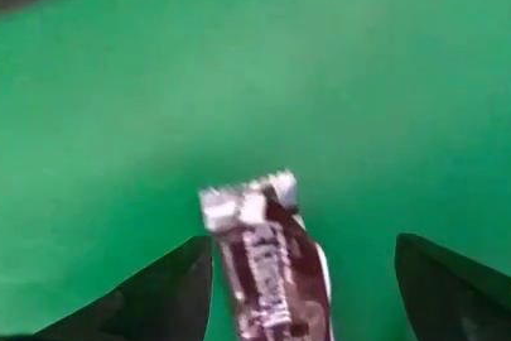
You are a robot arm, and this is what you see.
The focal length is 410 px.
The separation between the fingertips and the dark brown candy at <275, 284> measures 22 millimeters.
